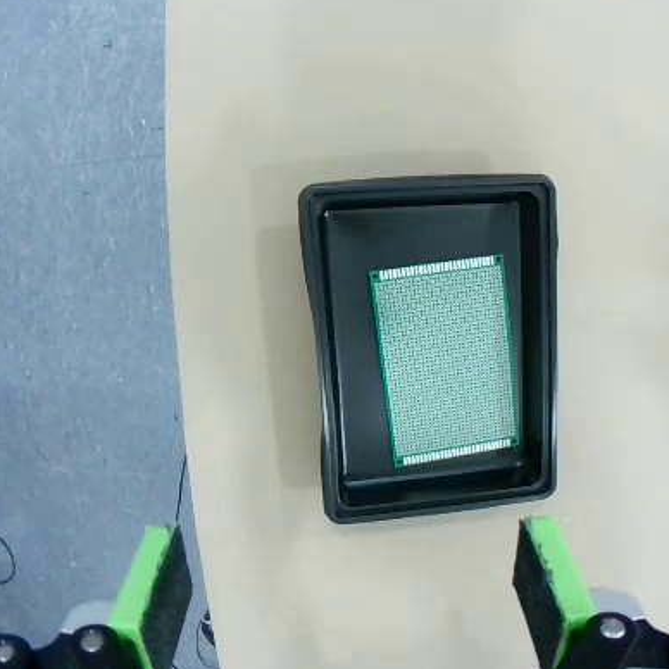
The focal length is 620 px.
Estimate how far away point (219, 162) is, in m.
0.332
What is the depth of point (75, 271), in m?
1.164
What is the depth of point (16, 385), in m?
1.193
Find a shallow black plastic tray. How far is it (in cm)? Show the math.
Pixel: (364, 226)
Edge pixels: (425, 178), (445, 510)
Apparent size = sqrt((445 - 425)^2 + (510 - 178)^2) = 333 px
Actual size ≈ 18.8 cm
Depth = focal length * actual size / apparent size = 620 * 18.8 / 333 = 35.0 cm
